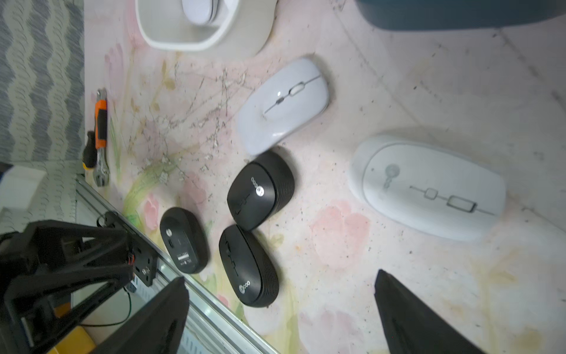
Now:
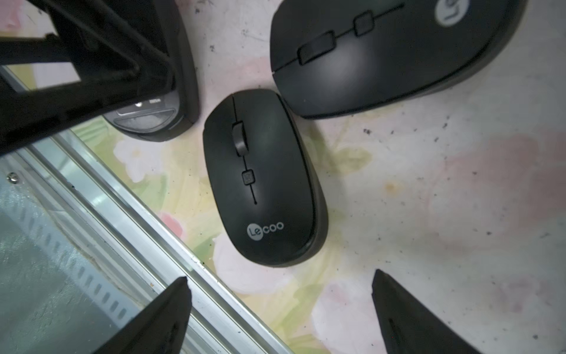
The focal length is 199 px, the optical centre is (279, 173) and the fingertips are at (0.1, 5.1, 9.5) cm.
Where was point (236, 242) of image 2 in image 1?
[238, 297]
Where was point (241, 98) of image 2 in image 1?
[226, 231]
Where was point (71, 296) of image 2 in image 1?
out of view
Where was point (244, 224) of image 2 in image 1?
[237, 287]
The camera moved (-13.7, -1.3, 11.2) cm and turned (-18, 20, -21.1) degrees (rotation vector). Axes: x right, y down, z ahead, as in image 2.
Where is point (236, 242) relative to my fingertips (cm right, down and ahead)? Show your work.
Same point in image 1: (238, 297)
Lens distortion: small
Corrected for the turn = (238, 297) rotated by (18, -20, 21.1) degrees = (133, 201)
Parallax in x = 133 - 236 = -103 px
Pixels from centre = 133 - 279 = -146 px
Depth = (focal length * move right - pixels from centre * move ahead) / parallax = (199 * (-13.7) - (-146) * 11.2) / (-103) = (-2726.3 - (-1635.2)) / (-103) = -1091.1 / (-103) = 10.6 cm
Right of the camera ~ -2.3 cm
Down from the camera ~ 3.4 cm
From the fingertips = (right, down, depth) - fingertips = (-2.3, 3.4, 10.6) - (0.1, 5.1, 9.5) = (-2.4, -1.7, 1.1) cm
Is that point where the fingertips would close? no
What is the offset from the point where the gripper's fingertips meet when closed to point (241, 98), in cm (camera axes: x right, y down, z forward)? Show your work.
Same point in image 1: (226, 231)
Lens distortion: small
Corrected for the turn = (226, 231) rotated by (18, -20, 21.1) degrees = (135, 132)
Parallax in x = 135 - 241 = -106 px
Pixels from centre = 135 - 279 = -144 px
Depth = (focal length * move right - pixels from centre * move ahead) / parallax = (199 * (-13.7) - (-144) * 11.2) / (-106) = (-2726.3 - (-1612.8)) / (-106) = -1113.5 / (-106) = 10.5 cm
Right of the camera ~ -2.1 cm
Down from the camera ~ -3.7 cm
From the fingertips = (right, down, depth) - fingertips = (-2.1, -3.7, 10.5) - (0.1, 5.1, 9.5) = (-2.2, -8.8, 1.0) cm
Is that point where the fingertips would close? no
